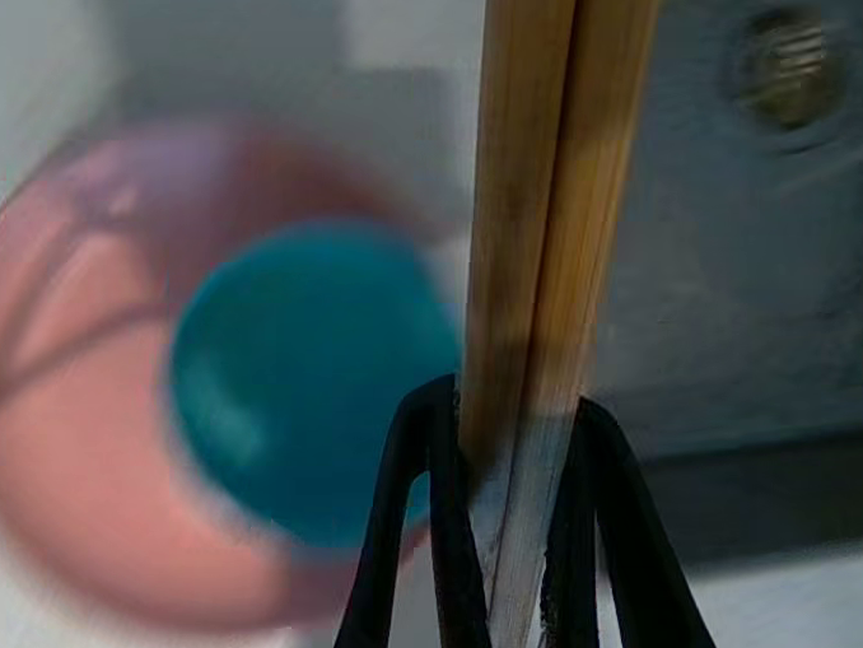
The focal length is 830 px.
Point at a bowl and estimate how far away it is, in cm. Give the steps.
Location: (299, 371)
Edges: (232, 500), (381, 227)
Size in pixels = sqrt((381 - 232)^2 + (500 - 227)^2) = 311 px
Physical size: about 11.0 cm
Distance = focal length * physical size / size in pixels = 830 * 11.0 / 311 = 29.4 cm
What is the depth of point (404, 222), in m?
0.34
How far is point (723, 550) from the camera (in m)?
0.41
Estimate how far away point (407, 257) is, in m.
0.30
